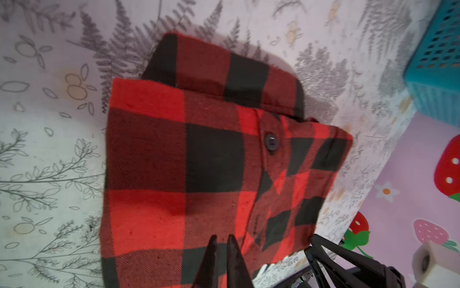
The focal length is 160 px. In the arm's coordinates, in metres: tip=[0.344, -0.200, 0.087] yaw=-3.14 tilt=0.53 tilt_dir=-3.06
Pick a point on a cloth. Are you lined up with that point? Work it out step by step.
Cloth: at (202, 178)
Going straight down, the gripper lands at: (206, 217)
Gap right in the image ~ 0.000 m
Gap up in the image ~ 0.029 m
Image right, in the arm's axes = (cos(yaw), sin(yaw)) = (cos(-3.14), sin(-3.14)) = (-1.000, -0.002)
Image up, in the arm's axes = (-sin(yaw), cos(yaw)) = (0.002, -1.000)
Move = gap right * image right + gap up * image up = 0.000 * (-1.000, -0.002) + 0.029 * (0.002, -1.000) = (0.000, -0.029) m
Goal = tip + move = (0.344, -0.200) + (0.000, -0.029) = (0.344, -0.229) m
Distance to move = sqrt(0.000**2 + (-0.029)**2) = 0.029 m
Lined up (within 0.02 m)? 0.029 >= 0.02, so no
